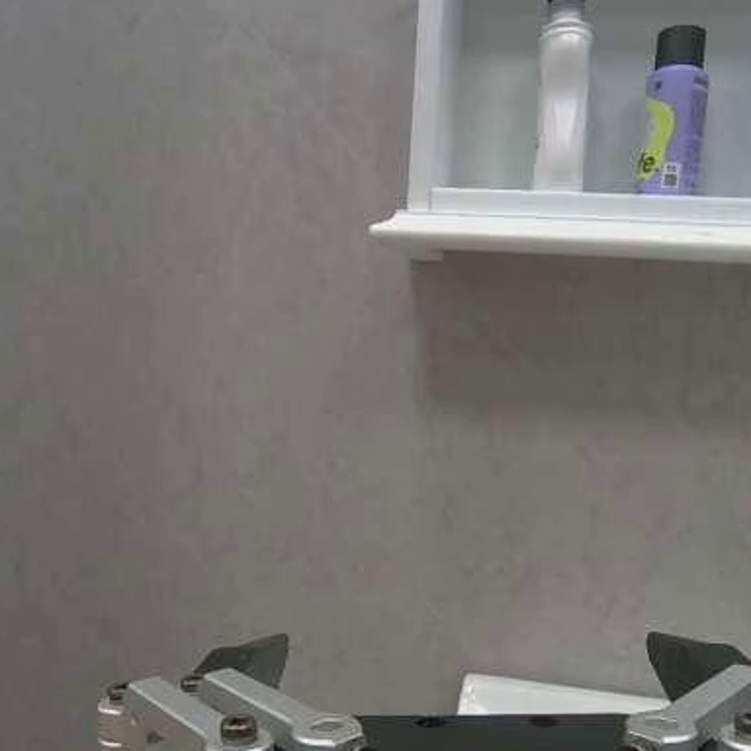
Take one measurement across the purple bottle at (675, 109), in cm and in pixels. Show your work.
True size ≈ 4.0 cm
Edges: (648, 107), (705, 113)
Size in pixels = √((705 - 648)² + (113 - 107)²) = 57 px
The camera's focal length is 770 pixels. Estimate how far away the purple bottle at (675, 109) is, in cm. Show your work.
Depth = focal length · true size / size in pixels = 770 · 4.0 / 57 = 54.0 cm
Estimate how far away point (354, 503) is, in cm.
69.3
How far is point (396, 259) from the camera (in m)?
0.652
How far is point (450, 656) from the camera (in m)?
0.699
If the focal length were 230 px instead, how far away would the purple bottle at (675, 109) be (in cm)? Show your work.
Depth = focal length · true size / size in pixels = 230 · 4.0 / 57 = 16.1 cm
